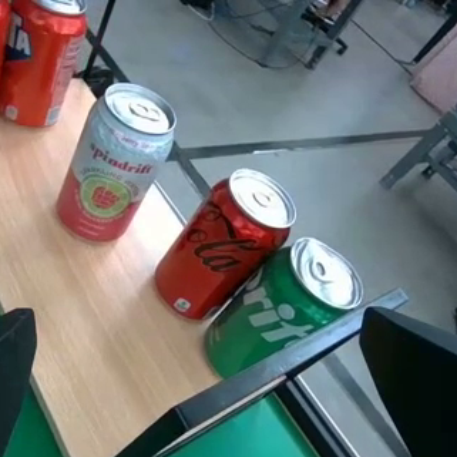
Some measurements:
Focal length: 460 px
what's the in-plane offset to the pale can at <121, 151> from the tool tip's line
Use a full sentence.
Before approaching the pale can at <121, 151>, the arm must first move 0.040 meters left and 0.008 meters up.
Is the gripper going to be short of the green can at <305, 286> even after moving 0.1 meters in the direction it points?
yes
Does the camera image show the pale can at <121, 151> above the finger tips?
Yes.
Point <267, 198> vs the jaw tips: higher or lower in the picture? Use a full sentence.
Point <267, 198> is higher in the picture.
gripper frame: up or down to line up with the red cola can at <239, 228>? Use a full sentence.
For pointing at the red cola can at <239, 228>, the required vertical shift in the tool frame is down.
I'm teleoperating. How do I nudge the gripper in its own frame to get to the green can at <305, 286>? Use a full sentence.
The TCP reaches the green can at <305, 286> after a tool-frame translation of 0.076 meters right, 0.065 meters down and 0.164 meters forward.
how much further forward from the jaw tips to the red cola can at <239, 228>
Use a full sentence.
Along where the gripper points, the separation between its tips and the red cola can at <239, 228> is 0.201 meters.
